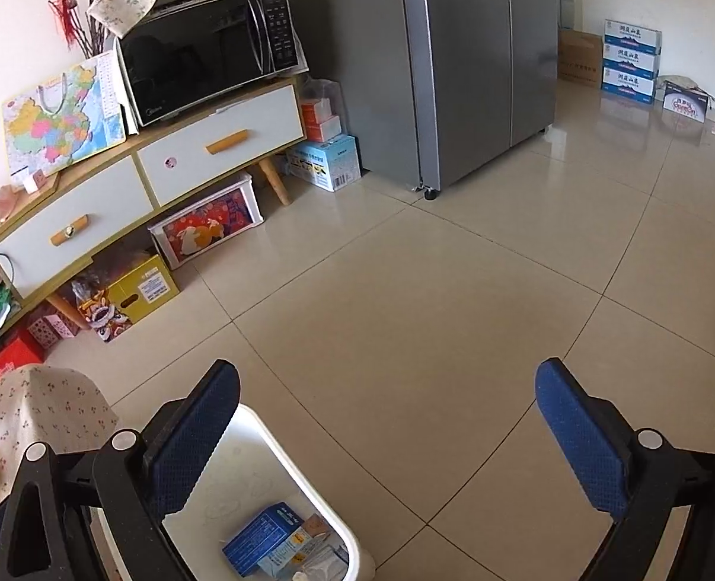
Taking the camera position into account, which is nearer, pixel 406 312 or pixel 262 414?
pixel 262 414

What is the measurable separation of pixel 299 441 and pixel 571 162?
48.46 inches

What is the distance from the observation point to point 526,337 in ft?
2.101

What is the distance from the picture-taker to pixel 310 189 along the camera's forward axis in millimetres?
1194

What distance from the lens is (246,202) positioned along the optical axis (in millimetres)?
1033

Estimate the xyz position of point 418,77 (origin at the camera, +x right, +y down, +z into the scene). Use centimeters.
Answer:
(14.3, -52.6, 78.8)

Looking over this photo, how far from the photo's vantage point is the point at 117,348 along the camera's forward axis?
79.1 centimetres

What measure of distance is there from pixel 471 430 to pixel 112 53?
4.044 feet

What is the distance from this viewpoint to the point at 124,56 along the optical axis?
0.555 metres

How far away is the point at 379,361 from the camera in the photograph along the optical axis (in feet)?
2.198

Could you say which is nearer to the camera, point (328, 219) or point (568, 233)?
point (568, 233)

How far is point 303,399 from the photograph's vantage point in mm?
636

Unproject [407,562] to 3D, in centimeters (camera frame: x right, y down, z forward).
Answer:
(5.9, 38.3, 40.3)

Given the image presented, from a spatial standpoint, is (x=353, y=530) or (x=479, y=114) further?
(x=479, y=114)

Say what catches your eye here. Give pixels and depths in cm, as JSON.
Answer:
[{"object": "glossy floor tiles", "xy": [657, 155], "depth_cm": 108.5}]

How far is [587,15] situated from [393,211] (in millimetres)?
2403

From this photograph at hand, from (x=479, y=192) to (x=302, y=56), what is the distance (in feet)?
2.138

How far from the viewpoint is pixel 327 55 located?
3.167 ft
